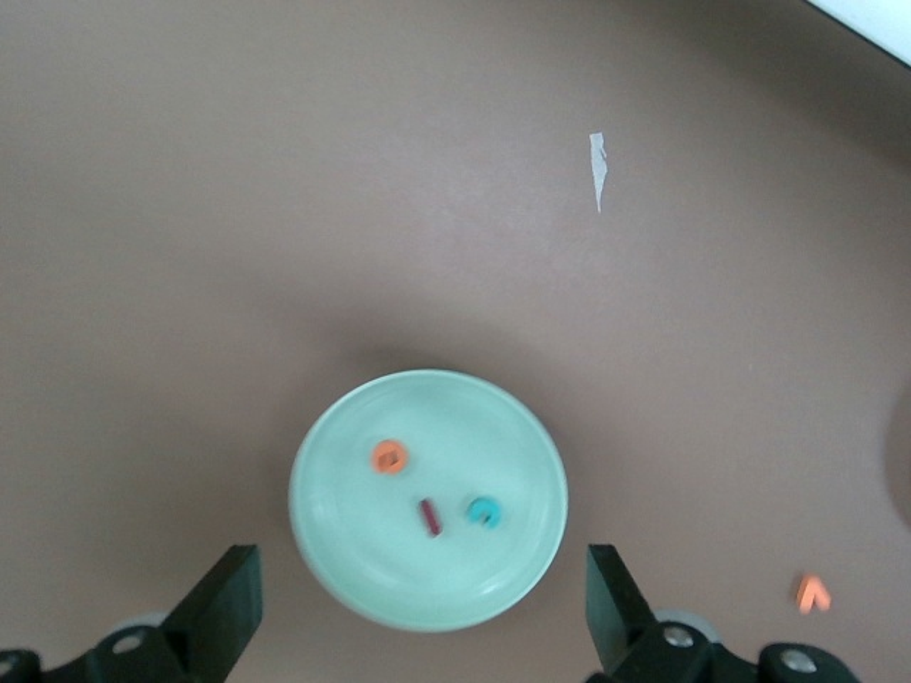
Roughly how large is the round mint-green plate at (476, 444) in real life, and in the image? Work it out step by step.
True span ≈ 19.9 cm
Opposite edges: (289, 500), (567, 500)
Span in the image = 567 − 289 = 278 px
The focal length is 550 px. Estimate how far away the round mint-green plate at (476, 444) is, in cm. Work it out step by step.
Depth = focal length × true span ÷ span in the image = 550 × 19.9 ÷ 278 = 39.4 cm
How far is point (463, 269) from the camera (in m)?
0.397
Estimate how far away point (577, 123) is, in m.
0.380
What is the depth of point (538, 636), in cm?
43.5
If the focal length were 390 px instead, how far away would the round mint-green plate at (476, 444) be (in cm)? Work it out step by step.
Depth = focal length × true span ÷ span in the image = 390 × 19.9 ÷ 278 = 27.9 cm
